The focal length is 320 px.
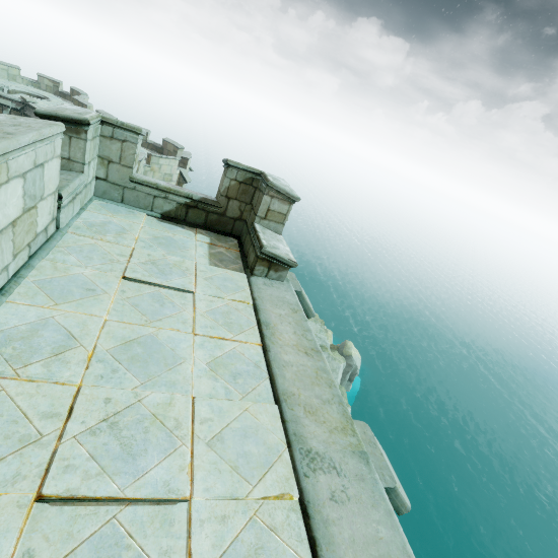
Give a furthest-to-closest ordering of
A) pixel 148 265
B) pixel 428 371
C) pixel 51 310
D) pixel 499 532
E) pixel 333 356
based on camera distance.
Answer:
pixel 428 371, pixel 499 532, pixel 333 356, pixel 148 265, pixel 51 310

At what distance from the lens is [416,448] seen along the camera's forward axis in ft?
137

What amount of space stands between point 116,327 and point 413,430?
1955 inches

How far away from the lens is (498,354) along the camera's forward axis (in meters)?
80.3

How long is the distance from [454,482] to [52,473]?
1975 inches

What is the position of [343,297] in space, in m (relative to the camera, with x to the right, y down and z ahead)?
(14.49, 4.39, 74.23)

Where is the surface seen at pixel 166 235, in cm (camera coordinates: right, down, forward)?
(-192, -73, 550)

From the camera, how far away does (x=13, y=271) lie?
3.26m

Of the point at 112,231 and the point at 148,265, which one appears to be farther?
the point at 112,231

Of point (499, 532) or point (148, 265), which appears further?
point (499, 532)

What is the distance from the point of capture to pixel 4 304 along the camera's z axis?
2.94 metres

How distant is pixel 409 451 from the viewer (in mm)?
41144

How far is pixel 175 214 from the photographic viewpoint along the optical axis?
6.12 metres

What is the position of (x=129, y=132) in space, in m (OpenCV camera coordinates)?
(-2.45, -2.39, 5.29)

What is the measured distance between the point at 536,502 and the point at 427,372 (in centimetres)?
2495

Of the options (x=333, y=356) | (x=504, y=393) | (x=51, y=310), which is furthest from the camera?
(x=504, y=393)

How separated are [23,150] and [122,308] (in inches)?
68.8

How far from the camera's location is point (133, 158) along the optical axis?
551cm

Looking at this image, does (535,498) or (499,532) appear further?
(535,498)

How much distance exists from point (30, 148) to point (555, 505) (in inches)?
2484

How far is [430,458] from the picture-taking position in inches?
1630

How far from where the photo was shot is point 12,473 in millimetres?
1899

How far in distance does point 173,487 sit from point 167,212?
4.93m
